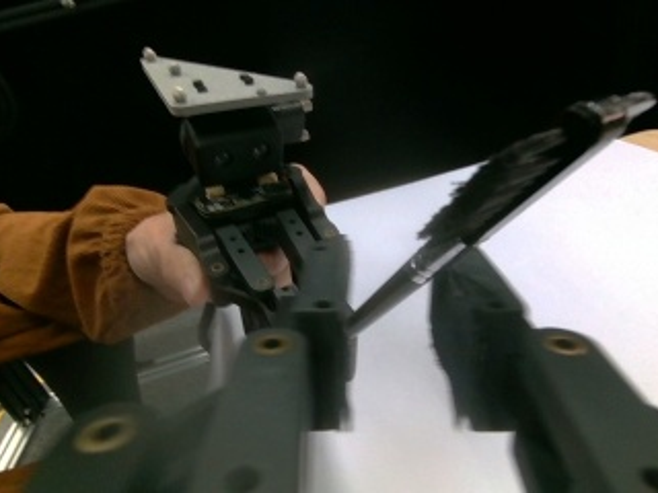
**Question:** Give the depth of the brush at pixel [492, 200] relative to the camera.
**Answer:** That's 6.8 centimeters.

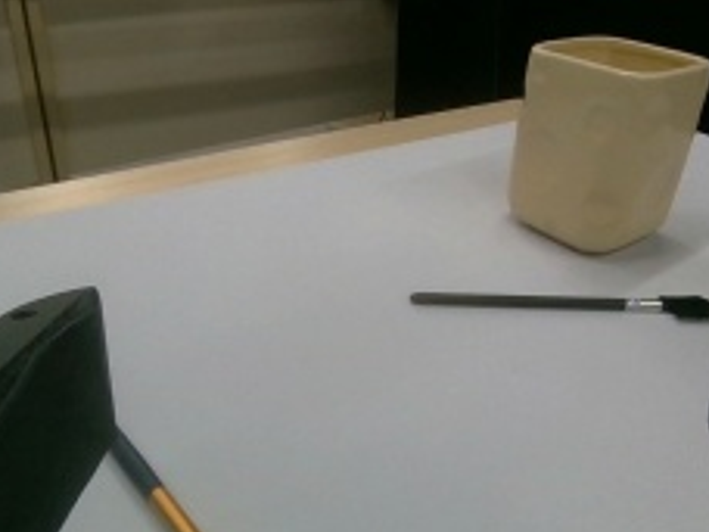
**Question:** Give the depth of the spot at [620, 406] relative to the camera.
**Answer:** That's 28.8 centimeters.

